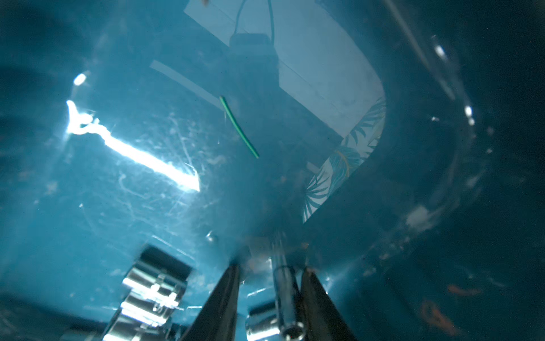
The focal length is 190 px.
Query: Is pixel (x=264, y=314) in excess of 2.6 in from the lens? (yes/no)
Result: yes
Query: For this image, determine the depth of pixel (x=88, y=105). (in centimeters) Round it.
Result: 6 cm
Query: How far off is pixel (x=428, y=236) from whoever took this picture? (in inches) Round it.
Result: 3 in
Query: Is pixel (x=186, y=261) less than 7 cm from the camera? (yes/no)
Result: no
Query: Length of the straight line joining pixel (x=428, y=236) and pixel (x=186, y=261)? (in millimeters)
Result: 112 mm
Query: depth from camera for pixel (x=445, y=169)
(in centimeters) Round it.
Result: 8 cm
